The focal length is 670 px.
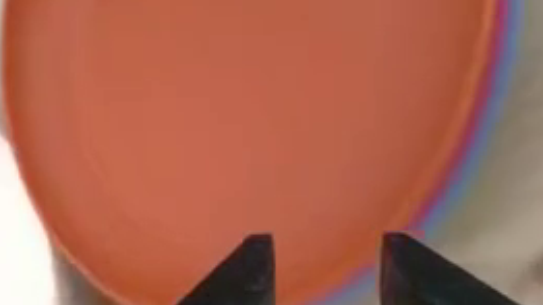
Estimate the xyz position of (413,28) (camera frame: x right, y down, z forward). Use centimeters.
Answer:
(4.0, -3.5, 18.9)

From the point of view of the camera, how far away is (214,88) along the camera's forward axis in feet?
0.76

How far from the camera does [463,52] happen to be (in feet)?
0.57

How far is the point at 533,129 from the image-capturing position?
0.20 m

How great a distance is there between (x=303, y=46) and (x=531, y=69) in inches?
2.72

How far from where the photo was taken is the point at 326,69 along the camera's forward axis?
20.8 centimetres

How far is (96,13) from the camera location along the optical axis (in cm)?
26.2

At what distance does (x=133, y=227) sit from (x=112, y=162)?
0.089ft

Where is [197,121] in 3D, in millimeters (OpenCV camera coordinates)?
(-26, -11, 235)

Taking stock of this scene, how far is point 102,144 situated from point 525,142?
15.0 centimetres

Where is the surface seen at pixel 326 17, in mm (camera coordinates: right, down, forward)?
(17, -42, 210)

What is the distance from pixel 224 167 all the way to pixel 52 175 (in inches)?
2.86

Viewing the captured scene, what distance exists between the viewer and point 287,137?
0.702 ft

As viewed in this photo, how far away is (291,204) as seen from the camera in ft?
0.69

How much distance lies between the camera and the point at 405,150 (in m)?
0.19

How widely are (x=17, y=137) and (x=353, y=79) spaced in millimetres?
134

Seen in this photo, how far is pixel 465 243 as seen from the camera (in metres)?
0.20

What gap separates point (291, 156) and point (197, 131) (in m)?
0.04
